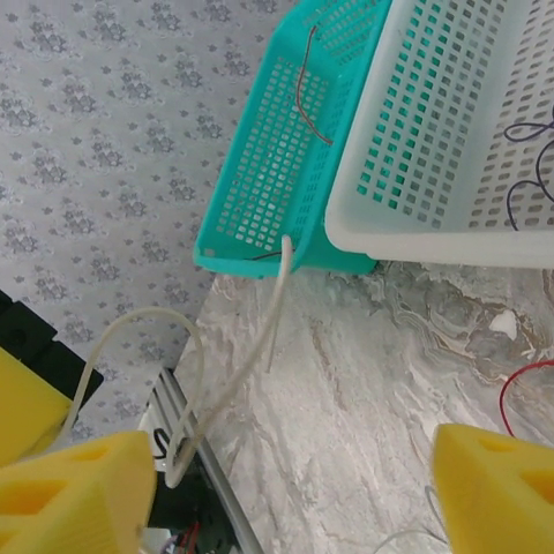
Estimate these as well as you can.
Is the gripper's horizontal pixel coordinate larger or smaller than the marble at column 405, row 349's, when x is measured from the left edge of the camera image?
Smaller.
In the camera's view, which way, left or right, should the marble at column 405, row 349 be pushed to move it away from the gripper?
Right.
